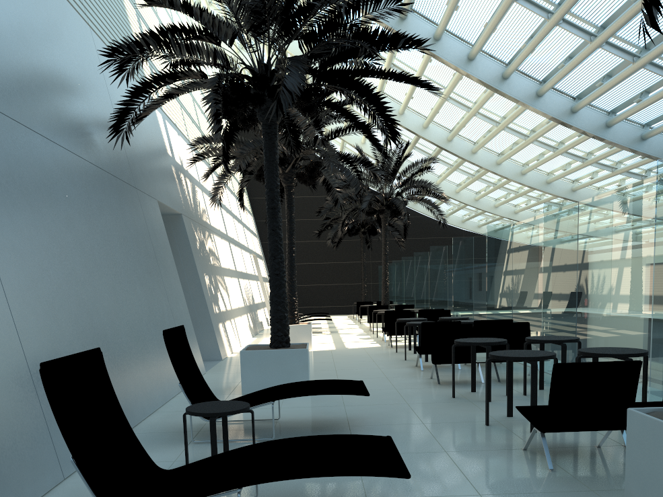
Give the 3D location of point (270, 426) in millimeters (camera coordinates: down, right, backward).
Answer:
(1966, -680, -6327)

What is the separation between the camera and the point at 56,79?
759 centimetres

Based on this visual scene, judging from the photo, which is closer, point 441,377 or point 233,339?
point 441,377

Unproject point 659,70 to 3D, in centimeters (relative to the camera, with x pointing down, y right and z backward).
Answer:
(-347, 652, -1253)

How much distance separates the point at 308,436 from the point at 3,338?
2463 mm

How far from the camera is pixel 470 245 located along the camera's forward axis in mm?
14353

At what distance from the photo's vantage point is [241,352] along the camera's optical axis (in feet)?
27.7

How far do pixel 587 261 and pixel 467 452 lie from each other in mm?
4344

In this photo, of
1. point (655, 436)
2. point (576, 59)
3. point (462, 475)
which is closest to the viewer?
point (655, 436)

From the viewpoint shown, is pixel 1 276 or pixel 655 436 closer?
pixel 655 436

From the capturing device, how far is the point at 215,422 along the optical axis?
15.3 feet

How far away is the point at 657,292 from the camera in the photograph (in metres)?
5.77

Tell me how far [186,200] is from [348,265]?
20.4 m

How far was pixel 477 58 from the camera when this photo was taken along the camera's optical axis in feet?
50.8

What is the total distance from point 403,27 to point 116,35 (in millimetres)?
7002

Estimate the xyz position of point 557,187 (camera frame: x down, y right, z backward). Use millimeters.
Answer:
(-2103, 7988, -21499)

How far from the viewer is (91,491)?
3.10m

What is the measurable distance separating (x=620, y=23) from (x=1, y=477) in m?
12.1

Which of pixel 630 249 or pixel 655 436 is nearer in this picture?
pixel 655 436

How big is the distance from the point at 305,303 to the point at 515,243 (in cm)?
2304

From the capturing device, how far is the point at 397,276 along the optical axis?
25640mm

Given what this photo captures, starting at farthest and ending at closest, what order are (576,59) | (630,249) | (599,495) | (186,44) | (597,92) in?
(597,92) > (576,59) > (186,44) > (630,249) > (599,495)

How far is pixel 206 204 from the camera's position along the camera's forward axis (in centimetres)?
1696
